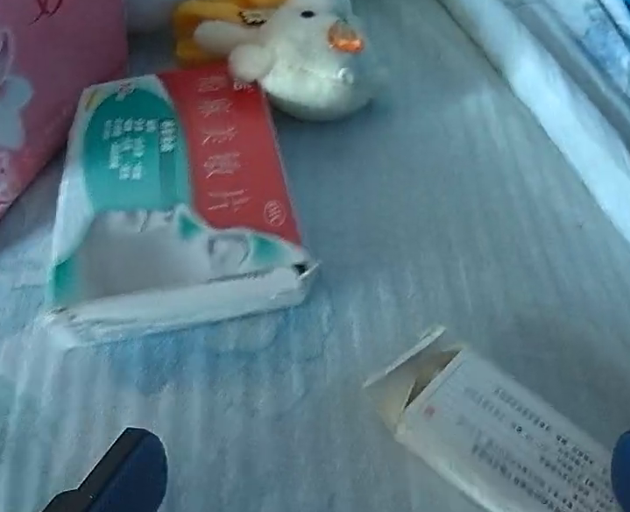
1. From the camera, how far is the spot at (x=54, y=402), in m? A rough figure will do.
0.13 m
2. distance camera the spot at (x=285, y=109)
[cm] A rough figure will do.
19 cm
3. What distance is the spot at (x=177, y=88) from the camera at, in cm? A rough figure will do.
19 cm
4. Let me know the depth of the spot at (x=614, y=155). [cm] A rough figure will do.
18 cm
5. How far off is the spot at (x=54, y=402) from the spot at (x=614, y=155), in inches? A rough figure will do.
8 in
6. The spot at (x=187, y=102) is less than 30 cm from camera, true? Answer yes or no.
yes
